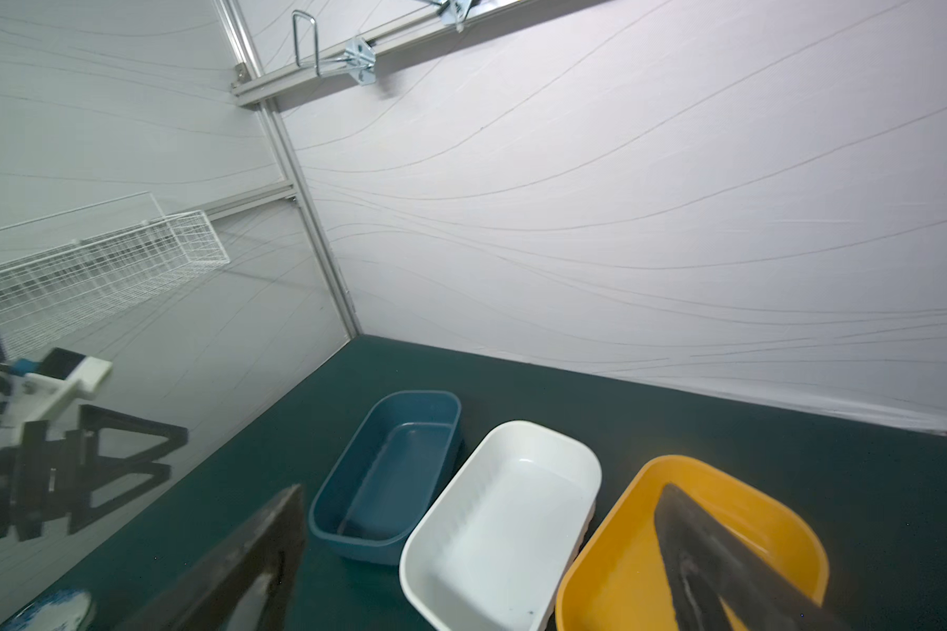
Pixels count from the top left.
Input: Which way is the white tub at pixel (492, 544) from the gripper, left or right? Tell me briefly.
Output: Going by the photo, right.
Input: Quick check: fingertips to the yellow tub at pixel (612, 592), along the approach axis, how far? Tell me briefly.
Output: Looks like 5.6 inches.
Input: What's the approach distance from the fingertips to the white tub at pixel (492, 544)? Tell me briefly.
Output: Still 8.1 inches.
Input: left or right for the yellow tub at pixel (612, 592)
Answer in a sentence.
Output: Pretty sure it's right.
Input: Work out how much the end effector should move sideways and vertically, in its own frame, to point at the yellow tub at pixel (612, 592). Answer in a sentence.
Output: Move the gripper 5.5 inches right and 13.2 inches down.
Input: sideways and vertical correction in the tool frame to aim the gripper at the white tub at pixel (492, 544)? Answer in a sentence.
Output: Aligning the claw with the white tub at pixel (492, 544) in the end effector's frame takes 0.7 inches right and 14.2 inches down.
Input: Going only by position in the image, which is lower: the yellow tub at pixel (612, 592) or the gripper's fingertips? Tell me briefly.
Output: In the image, the yellow tub at pixel (612, 592) appears lower than the gripper's fingertips.
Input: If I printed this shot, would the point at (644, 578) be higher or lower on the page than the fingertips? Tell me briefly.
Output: In the shot, the point at (644, 578) appears lower than the fingertips.
